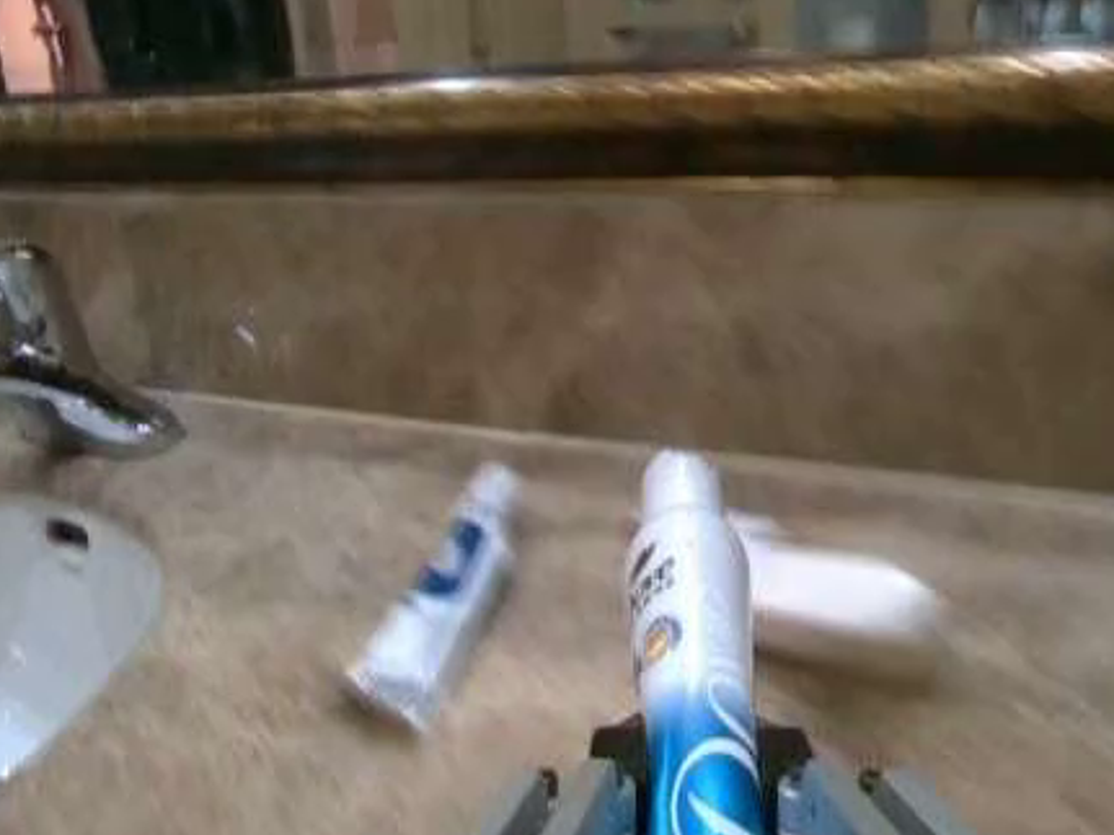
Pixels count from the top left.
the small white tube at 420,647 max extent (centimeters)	14
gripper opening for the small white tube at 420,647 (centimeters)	4
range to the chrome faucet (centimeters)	58
